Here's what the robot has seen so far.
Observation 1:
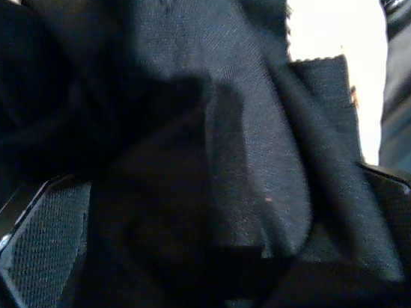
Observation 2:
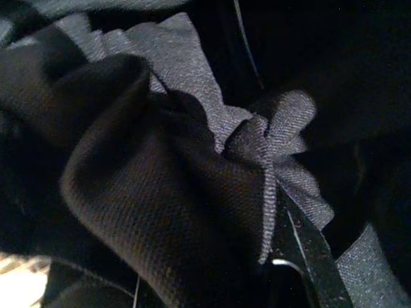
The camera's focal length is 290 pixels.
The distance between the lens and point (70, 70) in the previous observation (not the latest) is 78 millimeters.
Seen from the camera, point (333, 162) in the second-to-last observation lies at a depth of 81 millimeters.
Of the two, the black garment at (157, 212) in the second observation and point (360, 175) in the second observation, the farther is point (360, 175) in the second observation.
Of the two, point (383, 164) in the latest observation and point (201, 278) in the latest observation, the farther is point (383, 164) in the latest observation.
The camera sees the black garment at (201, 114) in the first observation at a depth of 75 millimeters.
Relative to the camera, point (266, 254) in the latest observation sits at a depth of 94 millimeters.
